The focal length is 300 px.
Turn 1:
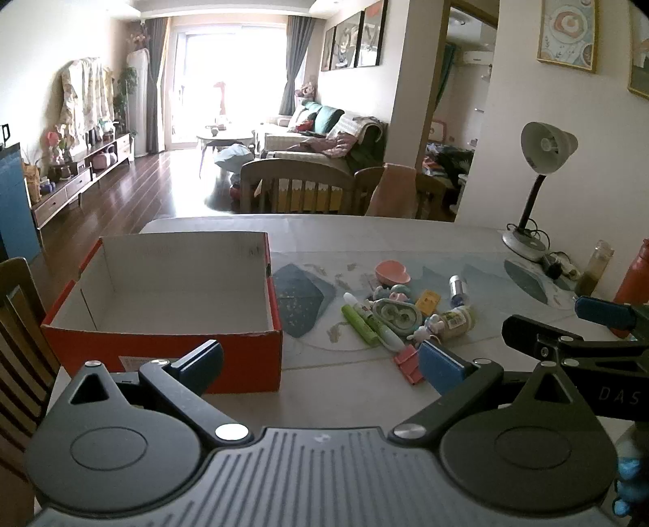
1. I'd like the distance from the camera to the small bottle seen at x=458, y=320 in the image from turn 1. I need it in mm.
approx. 436 mm
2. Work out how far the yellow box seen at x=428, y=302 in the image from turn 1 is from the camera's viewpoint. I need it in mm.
approx. 483 mm
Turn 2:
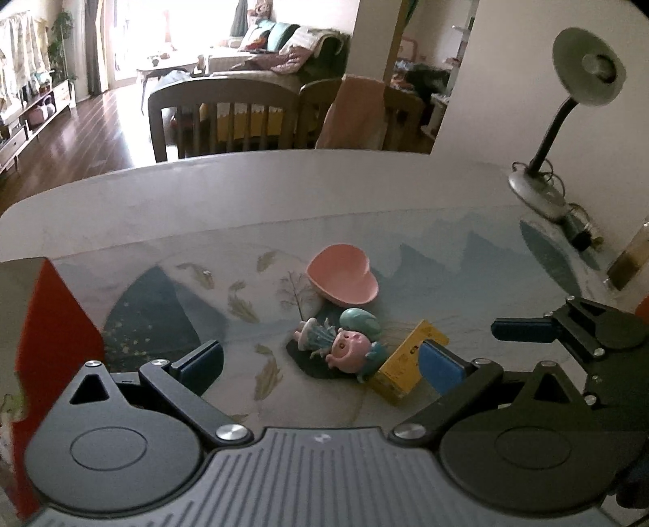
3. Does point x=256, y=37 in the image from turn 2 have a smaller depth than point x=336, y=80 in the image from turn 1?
yes
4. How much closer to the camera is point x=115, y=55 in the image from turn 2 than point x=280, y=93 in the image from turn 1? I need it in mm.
1500 mm
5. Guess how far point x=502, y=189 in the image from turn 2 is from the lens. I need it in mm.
approx. 550 mm
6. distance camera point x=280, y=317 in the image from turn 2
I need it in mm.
approx. 273 mm
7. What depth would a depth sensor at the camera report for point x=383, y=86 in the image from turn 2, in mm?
approx. 852 mm
